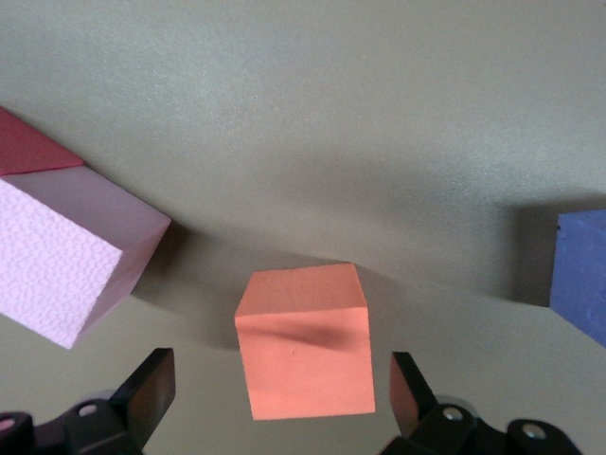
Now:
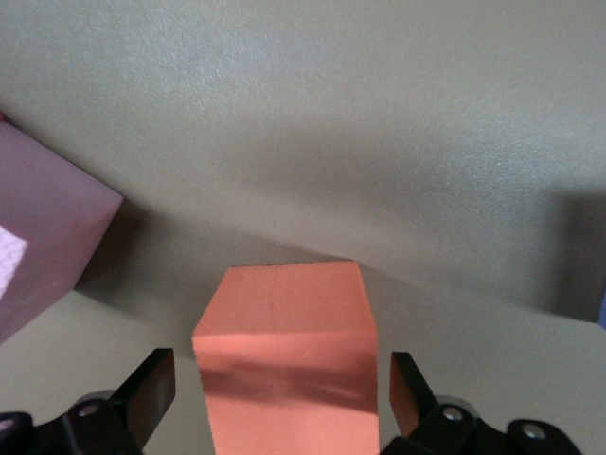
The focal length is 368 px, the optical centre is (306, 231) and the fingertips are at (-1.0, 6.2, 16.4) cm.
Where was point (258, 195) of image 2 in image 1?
[276, 214]
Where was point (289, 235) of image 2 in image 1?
[300, 244]
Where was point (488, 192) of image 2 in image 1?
[452, 206]
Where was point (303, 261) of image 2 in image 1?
[311, 264]
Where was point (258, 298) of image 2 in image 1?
[279, 291]
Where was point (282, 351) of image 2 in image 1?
[300, 325]
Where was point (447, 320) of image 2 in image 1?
[428, 309]
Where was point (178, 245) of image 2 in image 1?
[213, 255]
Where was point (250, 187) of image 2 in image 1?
[269, 208]
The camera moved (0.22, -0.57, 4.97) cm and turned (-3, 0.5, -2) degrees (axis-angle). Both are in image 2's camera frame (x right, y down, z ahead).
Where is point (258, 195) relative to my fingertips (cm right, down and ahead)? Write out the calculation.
In image 1: (276, 214)
Lens distortion: small, but the point shifts too little to triangulate reliably
Depth by eye ≈ 16.8 cm
Right of the camera = (x - centre x) * depth / focal length = (258 - 306) * 16.8 / 368 = -2.2 cm
Down from the camera = (y - centre y) * depth / focal length = (195 - 231) * 16.8 / 368 = -1.6 cm
Offset = (right, down, depth) - fingertips = (-2.2, -1.6, 16.8) - (-1.0, 6.2, 16.4) = (-1.2, -7.8, 0.4) cm
Between the fingers? no
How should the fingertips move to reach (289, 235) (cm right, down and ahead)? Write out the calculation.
In image 1: (300, 244)
Lens distortion: small, but the point shifts too little to triangulate reliably
Depth by eye ≈ 17.4 cm
Right of the camera = (x - centre x) * depth / focal length = (289 - 306) * 17.4 / 368 = -0.8 cm
Down from the camera = (y - centre y) * depth / focal length = (235 - 231) * 17.4 / 368 = 0.2 cm
Offset = (right, down, depth) - fingertips = (-0.8, 0.2, 17.4) - (-1.0, 6.2, 16.4) = (0.2, -6.0, 1.0) cm
Between the fingers? no
